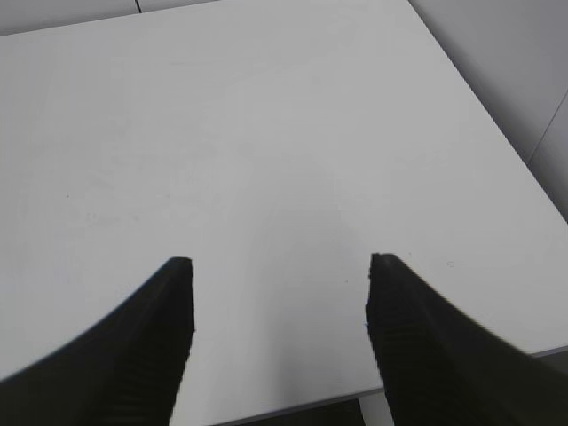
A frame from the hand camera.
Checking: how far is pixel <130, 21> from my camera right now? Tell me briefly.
Pixel <130, 21> is at a depth of 644 millimeters.
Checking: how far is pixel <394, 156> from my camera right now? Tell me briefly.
Pixel <394, 156> is at a depth of 458 millimeters.
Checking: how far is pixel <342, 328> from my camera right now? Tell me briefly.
Pixel <342, 328> is at a depth of 352 millimeters.
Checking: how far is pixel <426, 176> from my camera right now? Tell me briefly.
Pixel <426, 176> is at a depth of 440 millimeters.
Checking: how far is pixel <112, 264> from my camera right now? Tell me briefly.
Pixel <112, 264> is at a depth of 401 millimeters.
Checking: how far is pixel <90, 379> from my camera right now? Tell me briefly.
Pixel <90, 379> is at a depth of 67 millimeters.
